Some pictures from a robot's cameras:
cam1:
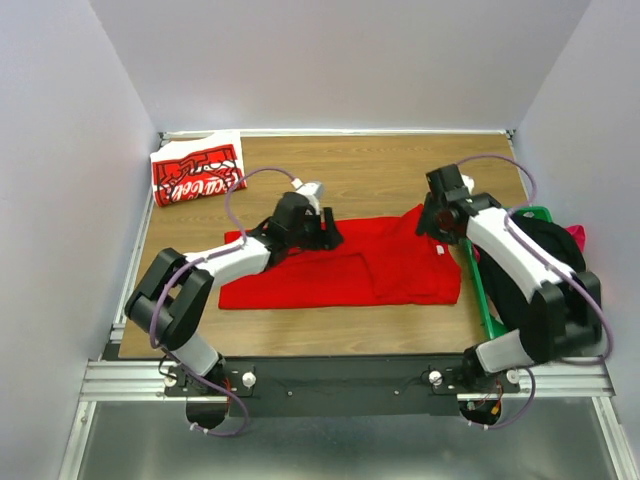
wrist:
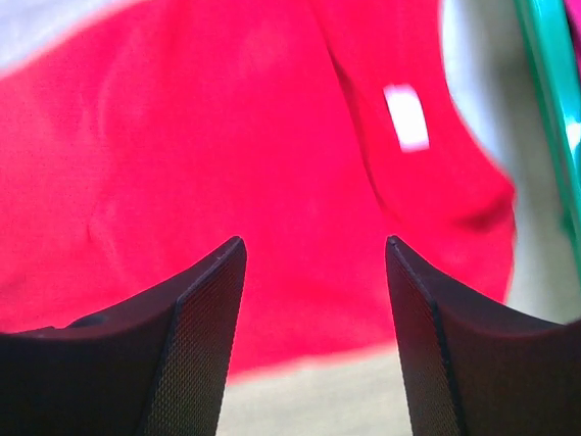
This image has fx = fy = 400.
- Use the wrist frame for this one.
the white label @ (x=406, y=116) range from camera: 0.218m
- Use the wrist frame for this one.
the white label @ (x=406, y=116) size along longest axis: 0.037m
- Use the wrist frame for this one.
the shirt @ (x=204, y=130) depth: 0.234m
